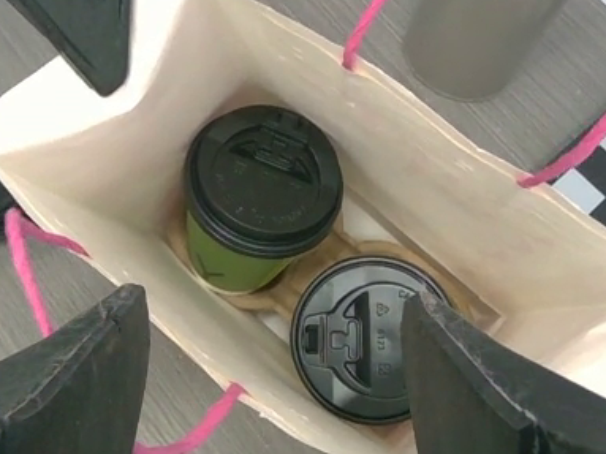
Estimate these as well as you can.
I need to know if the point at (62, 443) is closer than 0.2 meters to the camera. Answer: yes
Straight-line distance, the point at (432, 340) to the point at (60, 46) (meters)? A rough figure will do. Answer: Roughly 0.19 meters.
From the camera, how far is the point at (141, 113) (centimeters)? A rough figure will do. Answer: I'd estimate 29 centimeters.
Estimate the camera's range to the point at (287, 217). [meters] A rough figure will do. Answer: Close to 0.34 meters.
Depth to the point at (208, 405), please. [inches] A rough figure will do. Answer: Roughly 18 inches from the viewpoint.
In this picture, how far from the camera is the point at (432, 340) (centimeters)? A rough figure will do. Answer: Roughly 12 centimeters from the viewpoint.
